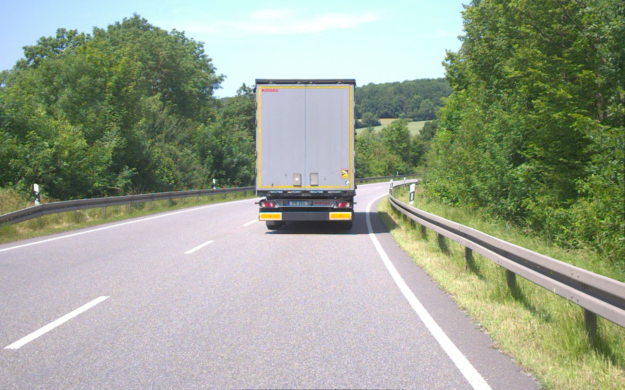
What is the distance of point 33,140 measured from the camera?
43.2 meters

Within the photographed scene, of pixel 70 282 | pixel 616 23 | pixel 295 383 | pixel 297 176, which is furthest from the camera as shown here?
pixel 297 176

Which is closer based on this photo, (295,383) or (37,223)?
(295,383)

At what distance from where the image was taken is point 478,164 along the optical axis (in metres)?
37.7

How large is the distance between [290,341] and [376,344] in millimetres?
825

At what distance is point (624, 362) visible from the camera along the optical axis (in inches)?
355

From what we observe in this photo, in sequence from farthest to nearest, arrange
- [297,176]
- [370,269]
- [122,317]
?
[297,176] → [370,269] → [122,317]

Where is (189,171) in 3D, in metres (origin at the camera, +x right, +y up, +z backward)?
(-7.26, 1.19, -66.90)

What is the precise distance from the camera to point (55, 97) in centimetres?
5052

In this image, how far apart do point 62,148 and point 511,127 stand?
17247mm

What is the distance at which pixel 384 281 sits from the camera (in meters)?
15.9

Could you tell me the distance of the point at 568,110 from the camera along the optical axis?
2756 centimetres

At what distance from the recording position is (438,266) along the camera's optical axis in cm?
1774

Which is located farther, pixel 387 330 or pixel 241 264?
pixel 241 264

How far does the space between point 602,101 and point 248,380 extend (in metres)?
18.5

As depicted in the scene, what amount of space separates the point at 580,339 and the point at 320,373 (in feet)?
7.36

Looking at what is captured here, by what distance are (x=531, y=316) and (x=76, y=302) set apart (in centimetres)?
534

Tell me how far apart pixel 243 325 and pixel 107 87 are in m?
41.5

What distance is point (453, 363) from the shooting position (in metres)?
9.08

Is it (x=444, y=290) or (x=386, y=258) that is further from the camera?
(x=386, y=258)

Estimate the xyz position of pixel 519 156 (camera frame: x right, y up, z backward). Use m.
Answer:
(6.04, 0.99, -32.27)

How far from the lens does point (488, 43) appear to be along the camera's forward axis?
34672 millimetres

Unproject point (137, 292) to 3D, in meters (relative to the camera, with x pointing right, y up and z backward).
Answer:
(-2.24, -1.30, -14.47)
